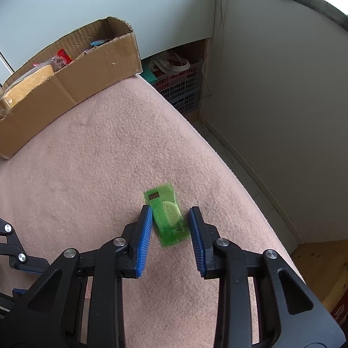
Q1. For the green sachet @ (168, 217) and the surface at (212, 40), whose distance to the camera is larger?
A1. The surface at (212, 40).

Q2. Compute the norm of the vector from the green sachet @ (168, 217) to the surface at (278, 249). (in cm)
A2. 10.1cm.

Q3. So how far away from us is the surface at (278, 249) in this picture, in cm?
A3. 11.2cm.

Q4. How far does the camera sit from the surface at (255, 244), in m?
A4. 0.115m.

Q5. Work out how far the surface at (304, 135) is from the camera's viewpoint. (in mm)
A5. 401mm.

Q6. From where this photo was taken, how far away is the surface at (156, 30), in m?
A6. 0.338m.

